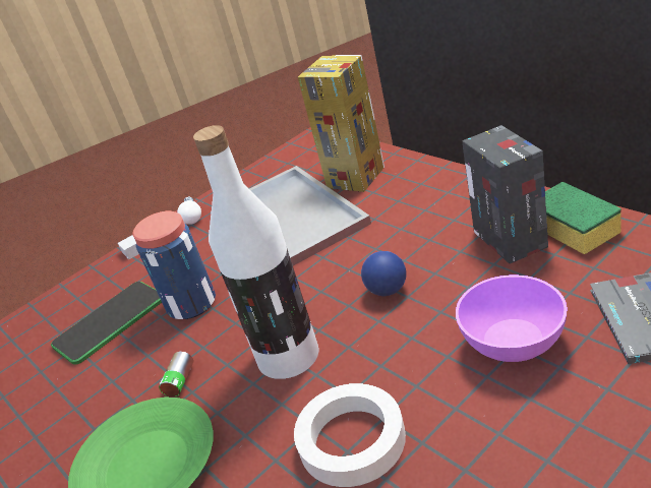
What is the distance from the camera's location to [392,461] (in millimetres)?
678

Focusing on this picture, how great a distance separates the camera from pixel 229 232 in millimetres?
706

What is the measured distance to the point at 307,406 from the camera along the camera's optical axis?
2.421ft

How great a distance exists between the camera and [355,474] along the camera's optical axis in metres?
0.66

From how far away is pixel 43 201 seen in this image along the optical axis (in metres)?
2.78

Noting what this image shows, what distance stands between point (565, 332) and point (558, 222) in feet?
0.56

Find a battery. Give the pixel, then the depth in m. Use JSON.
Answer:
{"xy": [176, 374], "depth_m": 0.825}

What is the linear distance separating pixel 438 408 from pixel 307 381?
0.16 metres

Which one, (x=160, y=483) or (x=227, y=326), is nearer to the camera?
(x=160, y=483)

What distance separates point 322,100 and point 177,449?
1.768 feet

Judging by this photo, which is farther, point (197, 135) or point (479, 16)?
point (479, 16)

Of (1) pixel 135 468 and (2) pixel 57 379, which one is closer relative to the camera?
(1) pixel 135 468

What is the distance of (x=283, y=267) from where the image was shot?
0.74 meters

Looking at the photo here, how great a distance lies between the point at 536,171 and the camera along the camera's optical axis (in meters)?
0.83

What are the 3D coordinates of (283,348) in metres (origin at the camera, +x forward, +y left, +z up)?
(0.786, 0.047, -0.117)

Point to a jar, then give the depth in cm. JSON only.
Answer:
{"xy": [174, 264], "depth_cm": 89.0}

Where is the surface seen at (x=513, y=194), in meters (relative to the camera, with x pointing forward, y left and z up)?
(0.833, -0.222, 0.058)

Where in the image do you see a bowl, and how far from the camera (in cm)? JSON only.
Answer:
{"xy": [512, 317], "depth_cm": 80.0}

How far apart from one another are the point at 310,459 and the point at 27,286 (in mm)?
1867

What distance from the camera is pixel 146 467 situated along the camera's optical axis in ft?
2.45
